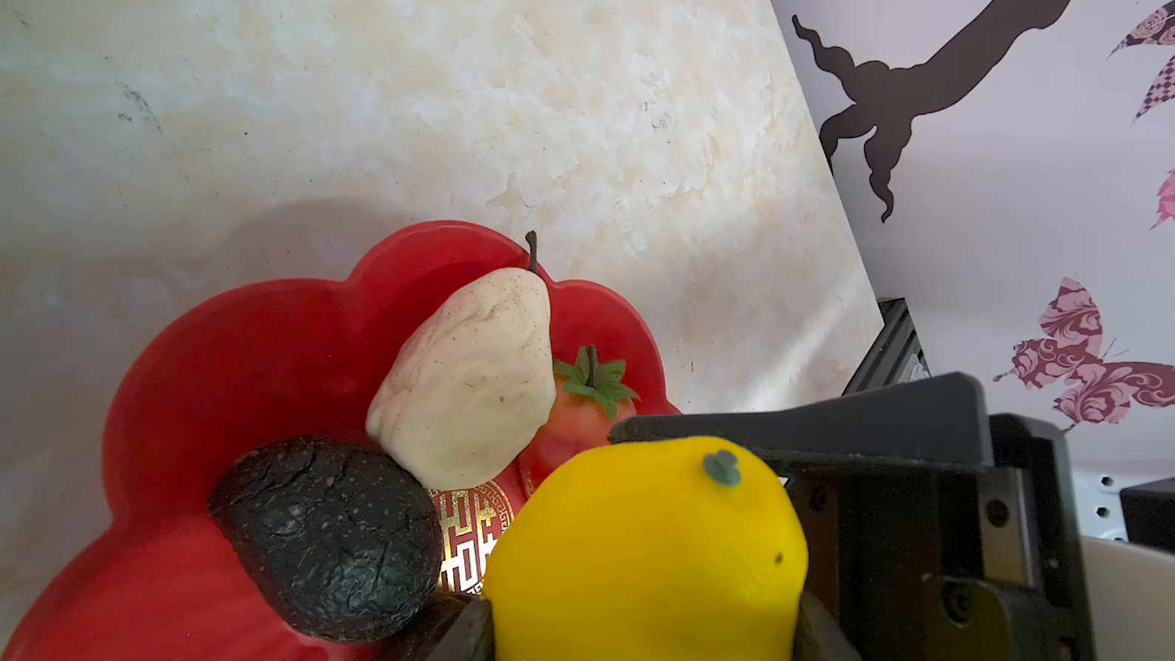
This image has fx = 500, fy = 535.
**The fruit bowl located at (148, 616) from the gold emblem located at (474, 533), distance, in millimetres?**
The distance is about 117 millimetres.

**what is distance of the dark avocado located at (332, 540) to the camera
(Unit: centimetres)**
The camera is 15.9 centimetres from the dark avocado located at (332, 540).

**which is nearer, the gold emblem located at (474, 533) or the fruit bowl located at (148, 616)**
The fruit bowl, by the look of it.

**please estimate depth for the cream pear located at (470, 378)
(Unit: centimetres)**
18.3 centimetres from the camera.

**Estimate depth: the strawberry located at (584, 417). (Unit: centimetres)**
Estimated at 22.9 centimetres.

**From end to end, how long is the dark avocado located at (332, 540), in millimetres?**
Best guess, 76 millimetres.

